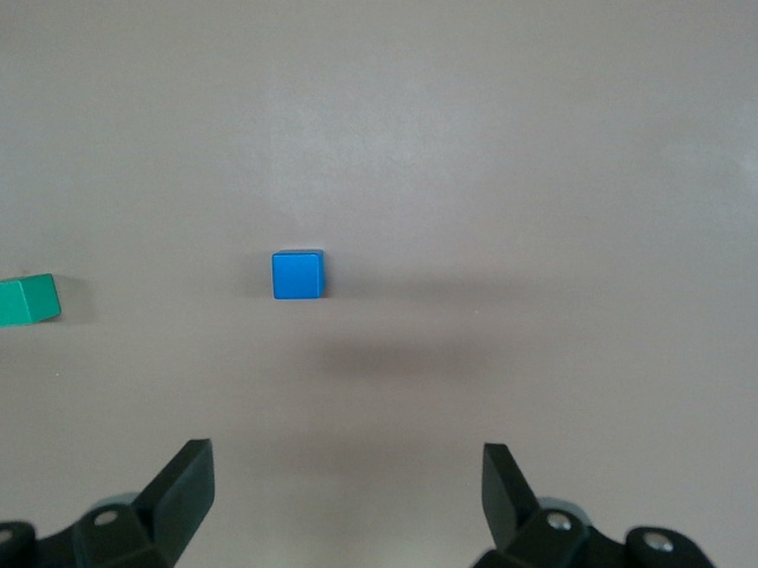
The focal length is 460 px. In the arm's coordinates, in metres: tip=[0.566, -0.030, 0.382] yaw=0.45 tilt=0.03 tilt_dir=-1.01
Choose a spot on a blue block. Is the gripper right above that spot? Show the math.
Blue block: at (296, 269)
Where the gripper would land: (368, 288)
Gap right in the picture ≈ -0.076 m
Gap up in the picture ≈ 0.029 m
Picture right, in the arm's axes = (cos(yaw), sin(yaw)) = (cos(0.45), sin(0.45)) = (0.900, 0.435)
Picture up, in the arm's axes = (-sin(yaw), cos(yaw)) = (-0.435, 0.900)
Move = gap right · picture right + gap up · picture up = -0.076 · (0.900, 0.435) + 0.029 · (-0.435, 0.900) = (-0.081, -0.007) m
Goal = tip + move = (0.566, -0.030) + (-0.081, -0.007) = (0.485, -0.037) m
Distance to move = √((-0.081)² + (-0.007)²) = 0.081 m
Lined up (within 0.02 m)? 0.081 ≥ 0.02, so no
